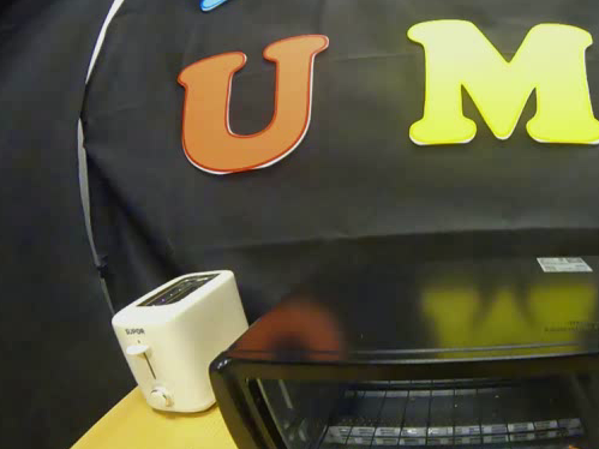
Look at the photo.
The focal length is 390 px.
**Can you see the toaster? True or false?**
True

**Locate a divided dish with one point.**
Not in the image

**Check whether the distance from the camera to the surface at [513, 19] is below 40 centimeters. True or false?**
False

